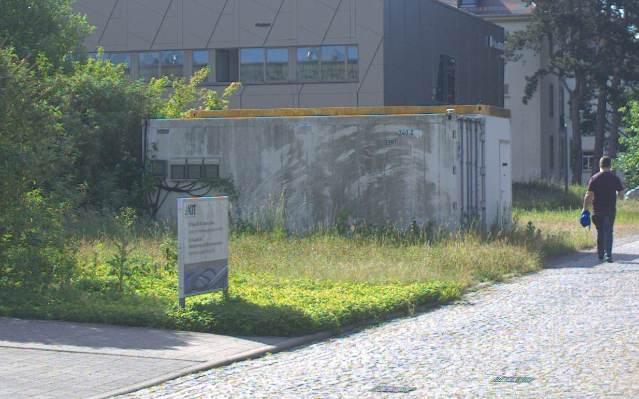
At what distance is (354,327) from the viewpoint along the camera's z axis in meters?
17.7

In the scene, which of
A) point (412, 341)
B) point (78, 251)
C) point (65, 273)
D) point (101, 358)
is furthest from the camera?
point (78, 251)

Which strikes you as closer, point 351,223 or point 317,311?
point 317,311

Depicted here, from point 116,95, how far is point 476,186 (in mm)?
7045

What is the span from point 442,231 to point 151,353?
1669 cm

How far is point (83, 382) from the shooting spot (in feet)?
42.1

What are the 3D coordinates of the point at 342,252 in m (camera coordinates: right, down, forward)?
(0.36, 0.83, 27.93)

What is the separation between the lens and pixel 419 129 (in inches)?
1251

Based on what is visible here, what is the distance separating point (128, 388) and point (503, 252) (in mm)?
14286

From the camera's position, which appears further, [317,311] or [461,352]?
[317,311]

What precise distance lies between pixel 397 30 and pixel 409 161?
46.5 m

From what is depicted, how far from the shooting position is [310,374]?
1351 cm

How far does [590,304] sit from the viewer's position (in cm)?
2104

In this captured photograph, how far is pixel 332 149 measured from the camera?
3231 centimetres

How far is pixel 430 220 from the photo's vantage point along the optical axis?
3150 cm

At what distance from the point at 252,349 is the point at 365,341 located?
5.14 ft

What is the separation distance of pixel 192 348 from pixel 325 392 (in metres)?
3.23

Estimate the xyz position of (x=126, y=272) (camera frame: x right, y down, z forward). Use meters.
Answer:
(-2.18, 0.83, 20.10)

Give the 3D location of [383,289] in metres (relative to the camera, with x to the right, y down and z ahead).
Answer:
(0.78, 1.08, 21.56)

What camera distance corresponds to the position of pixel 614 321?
18469 millimetres

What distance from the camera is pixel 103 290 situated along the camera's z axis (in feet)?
62.6

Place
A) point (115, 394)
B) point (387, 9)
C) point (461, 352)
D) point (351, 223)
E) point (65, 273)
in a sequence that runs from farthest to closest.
point (387, 9) → point (351, 223) → point (65, 273) → point (461, 352) → point (115, 394)

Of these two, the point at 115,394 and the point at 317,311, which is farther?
the point at 317,311
